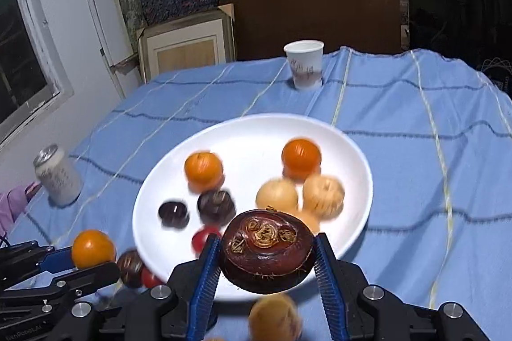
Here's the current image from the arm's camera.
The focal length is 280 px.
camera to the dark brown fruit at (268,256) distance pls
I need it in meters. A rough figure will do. 0.11
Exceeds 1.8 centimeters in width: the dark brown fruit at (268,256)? yes
